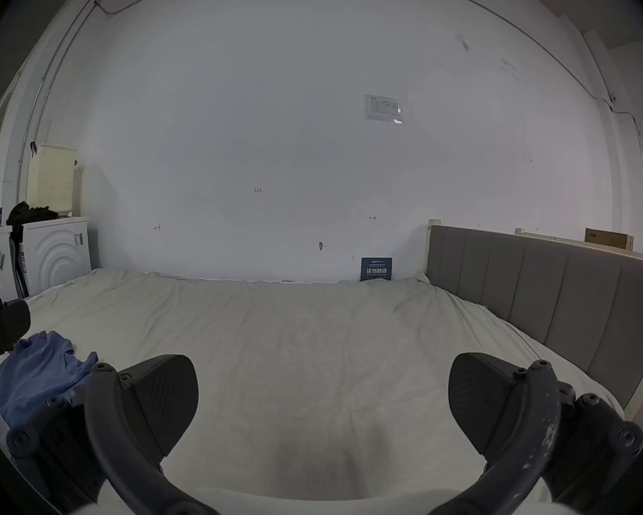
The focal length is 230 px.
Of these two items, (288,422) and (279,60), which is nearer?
(288,422)

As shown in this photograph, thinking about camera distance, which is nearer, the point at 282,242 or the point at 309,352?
the point at 309,352

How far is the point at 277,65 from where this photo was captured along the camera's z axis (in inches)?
37.86

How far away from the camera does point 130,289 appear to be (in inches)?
30.20

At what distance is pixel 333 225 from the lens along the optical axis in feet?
3.818

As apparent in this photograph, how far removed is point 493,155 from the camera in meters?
1.126

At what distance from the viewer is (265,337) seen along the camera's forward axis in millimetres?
577

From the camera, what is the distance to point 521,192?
1180mm

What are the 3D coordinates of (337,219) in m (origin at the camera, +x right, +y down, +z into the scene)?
(0.082, -0.197, 1.159)

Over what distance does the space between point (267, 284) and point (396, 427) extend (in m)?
0.857

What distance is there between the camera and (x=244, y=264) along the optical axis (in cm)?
116.8

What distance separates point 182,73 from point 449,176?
1.797m

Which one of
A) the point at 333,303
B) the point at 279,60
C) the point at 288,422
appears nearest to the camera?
the point at 288,422

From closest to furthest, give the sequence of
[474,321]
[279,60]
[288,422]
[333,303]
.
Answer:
[288,422] → [474,321] → [333,303] → [279,60]

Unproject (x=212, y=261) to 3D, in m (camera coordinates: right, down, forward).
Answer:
(-0.604, 0.025, 1.155)

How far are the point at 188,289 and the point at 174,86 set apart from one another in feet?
4.075

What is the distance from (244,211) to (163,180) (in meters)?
0.562

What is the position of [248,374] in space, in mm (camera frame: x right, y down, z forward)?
(-156, 250, 426)

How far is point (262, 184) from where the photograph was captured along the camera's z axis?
110.0cm

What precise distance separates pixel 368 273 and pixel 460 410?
117.2 cm

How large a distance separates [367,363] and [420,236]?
3.048 ft

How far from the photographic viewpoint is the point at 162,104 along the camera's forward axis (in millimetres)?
946

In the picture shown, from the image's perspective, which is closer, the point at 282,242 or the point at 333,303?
the point at 333,303
